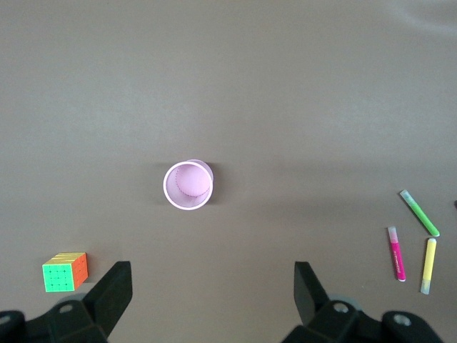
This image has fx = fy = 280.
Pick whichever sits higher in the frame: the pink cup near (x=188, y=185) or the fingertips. the pink cup near (x=188, y=185)
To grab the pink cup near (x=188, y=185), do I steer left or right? left
